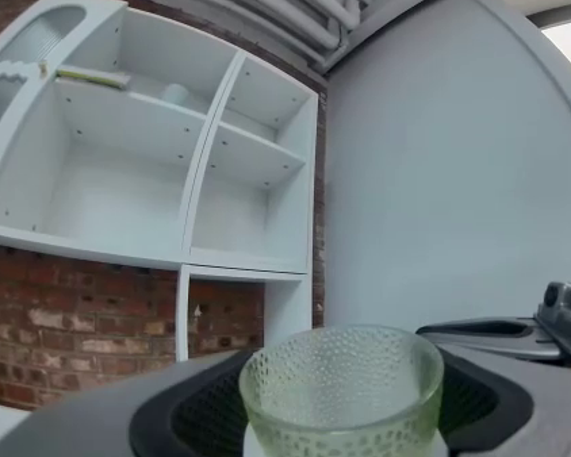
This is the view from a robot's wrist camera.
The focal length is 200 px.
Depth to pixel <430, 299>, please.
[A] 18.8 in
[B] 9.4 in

A

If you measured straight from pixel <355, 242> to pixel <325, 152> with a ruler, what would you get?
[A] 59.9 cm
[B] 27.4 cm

A

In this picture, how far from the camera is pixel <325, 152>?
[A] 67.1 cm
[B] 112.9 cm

B

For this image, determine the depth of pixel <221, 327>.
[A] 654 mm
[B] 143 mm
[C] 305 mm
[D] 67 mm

A

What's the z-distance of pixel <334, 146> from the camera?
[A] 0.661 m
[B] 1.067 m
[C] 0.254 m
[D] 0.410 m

B

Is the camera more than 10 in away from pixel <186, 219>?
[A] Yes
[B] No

A

